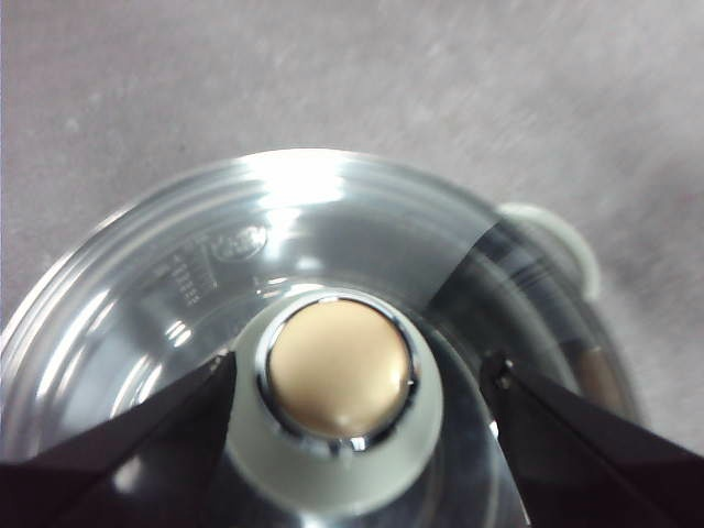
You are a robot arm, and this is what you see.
The z-distance from the camera to the knob is fourteen centimetres.
